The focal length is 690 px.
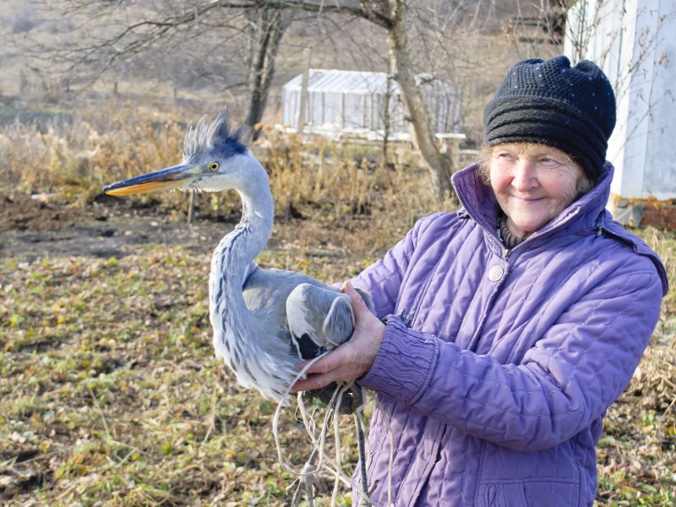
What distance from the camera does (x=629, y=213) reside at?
352 inches

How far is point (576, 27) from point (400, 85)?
3.00 meters

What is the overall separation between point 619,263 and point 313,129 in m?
14.7

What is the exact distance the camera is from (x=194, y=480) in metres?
4.17

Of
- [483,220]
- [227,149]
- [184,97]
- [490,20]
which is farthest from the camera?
[184,97]

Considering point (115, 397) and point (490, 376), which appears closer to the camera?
point (490, 376)

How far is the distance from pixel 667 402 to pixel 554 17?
17.8 ft

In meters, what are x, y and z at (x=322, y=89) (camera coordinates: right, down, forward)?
(-0.61, -6.40, 26.70)

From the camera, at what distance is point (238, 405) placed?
5.11 meters

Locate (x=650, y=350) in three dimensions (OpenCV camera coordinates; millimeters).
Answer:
(2418, 749, 5309)

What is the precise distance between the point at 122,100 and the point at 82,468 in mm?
21608

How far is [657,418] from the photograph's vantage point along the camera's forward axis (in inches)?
187

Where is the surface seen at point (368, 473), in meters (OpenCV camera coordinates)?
(0.10, 0.73, 2.27)

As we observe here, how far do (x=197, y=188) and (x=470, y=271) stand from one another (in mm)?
1139

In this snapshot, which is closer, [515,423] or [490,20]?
[515,423]

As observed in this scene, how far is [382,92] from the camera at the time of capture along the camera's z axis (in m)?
17.5

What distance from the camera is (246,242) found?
8.13 feet

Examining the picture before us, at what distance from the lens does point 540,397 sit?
1.75 m

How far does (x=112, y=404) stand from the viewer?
5.07 metres

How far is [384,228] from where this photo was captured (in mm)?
9109

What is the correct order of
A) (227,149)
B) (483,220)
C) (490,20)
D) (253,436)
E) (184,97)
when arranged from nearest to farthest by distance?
(483,220) < (227,149) < (253,436) < (490,20) < (184,97)

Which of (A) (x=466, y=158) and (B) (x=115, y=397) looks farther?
(A) (x=466, y=158)

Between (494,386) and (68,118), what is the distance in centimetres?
2498
